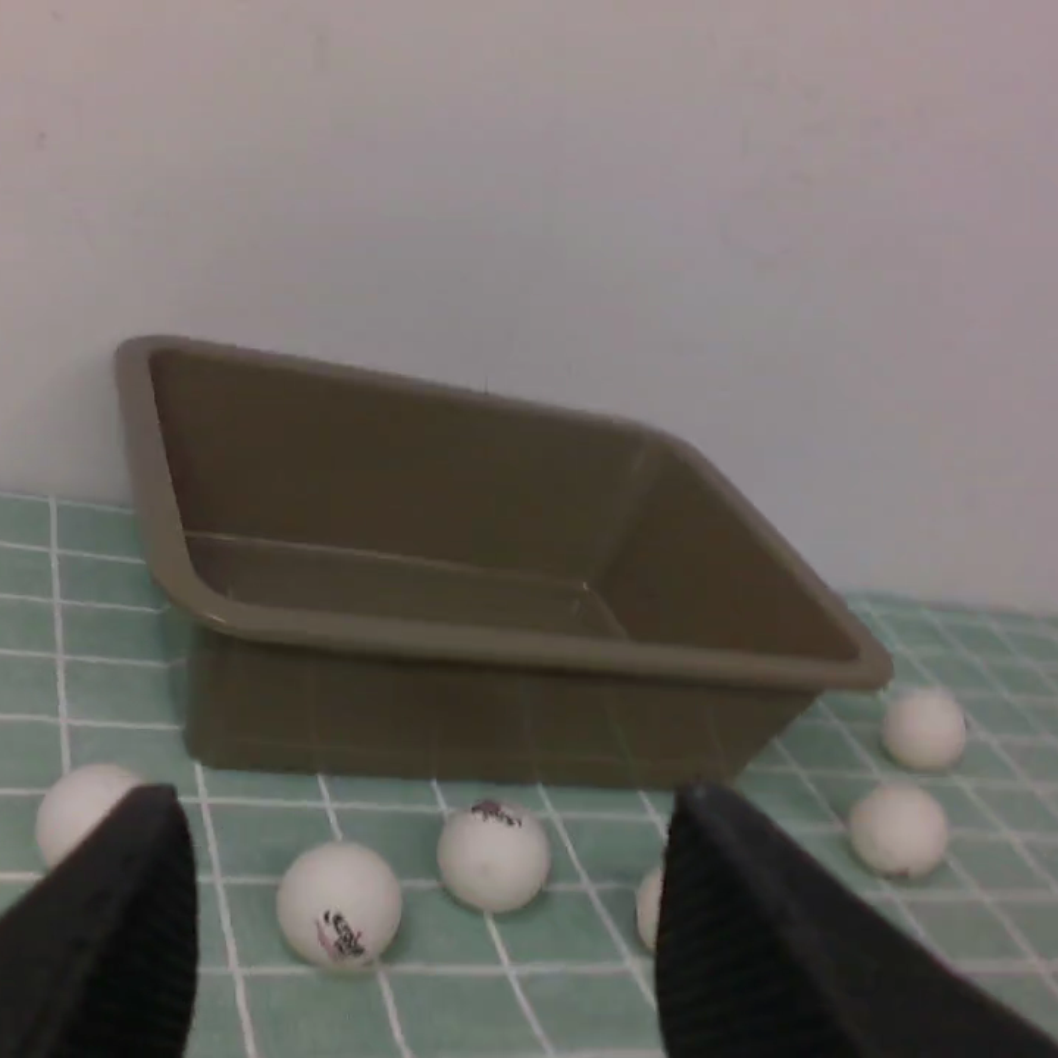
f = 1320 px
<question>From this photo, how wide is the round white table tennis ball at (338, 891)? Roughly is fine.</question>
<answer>Something like 4 centimeters.</answer>
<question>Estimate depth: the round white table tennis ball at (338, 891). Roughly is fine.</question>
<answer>Roughly 41 centimeters from the viewpoint.</answer>
